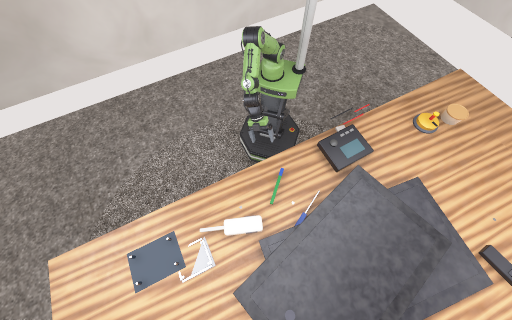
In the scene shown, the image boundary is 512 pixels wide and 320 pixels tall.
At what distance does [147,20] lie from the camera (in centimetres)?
160.3

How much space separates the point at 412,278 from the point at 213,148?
5.971 feet

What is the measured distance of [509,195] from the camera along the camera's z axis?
122.7cm

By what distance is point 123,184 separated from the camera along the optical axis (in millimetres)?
2112

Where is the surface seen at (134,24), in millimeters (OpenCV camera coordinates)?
(-870, -970, 1586)

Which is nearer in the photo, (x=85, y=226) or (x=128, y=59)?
(x=128, y=59)

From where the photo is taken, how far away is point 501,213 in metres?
1.185

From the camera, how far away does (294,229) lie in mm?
1123

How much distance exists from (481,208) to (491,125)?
61.1 cm

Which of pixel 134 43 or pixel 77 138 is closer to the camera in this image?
pixel 134 43

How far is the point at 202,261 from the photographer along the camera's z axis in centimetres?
111.5

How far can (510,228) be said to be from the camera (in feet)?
3.778

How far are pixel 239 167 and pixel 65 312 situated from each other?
1.486 metres

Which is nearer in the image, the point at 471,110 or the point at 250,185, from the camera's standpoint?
the point at 250,185

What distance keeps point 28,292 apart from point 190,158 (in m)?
1.616

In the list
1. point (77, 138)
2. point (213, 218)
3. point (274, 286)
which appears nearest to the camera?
point (274, 286)

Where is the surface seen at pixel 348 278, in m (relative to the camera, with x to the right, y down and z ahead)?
(0.422, 0.541, 1.012)

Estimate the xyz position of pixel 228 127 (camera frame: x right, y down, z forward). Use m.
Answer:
(-0.294, -0.347, 2.368)

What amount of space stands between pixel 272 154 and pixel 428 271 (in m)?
1.259

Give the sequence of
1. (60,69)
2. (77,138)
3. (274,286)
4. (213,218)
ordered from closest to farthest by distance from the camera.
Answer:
(274,286) < (213,218) < (60,69) < (77,138)

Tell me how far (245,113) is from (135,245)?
168.5 cm

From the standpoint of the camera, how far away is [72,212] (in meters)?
2.005

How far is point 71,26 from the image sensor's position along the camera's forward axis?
143.3cm
